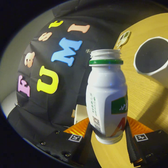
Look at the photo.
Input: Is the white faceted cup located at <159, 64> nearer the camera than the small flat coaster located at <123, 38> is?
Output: Yes.
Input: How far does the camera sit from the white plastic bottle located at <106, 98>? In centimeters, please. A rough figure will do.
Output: Approximately 7 centimeters.
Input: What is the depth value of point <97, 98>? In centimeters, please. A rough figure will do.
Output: I'd estimate 8 centimeters.
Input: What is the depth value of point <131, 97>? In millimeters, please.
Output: Depth: 208 millimeters.
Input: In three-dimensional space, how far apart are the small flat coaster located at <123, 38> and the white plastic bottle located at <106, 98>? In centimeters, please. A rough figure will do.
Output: I'd say 64 centimeters.
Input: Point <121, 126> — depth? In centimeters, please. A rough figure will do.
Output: About 8 centimeters.
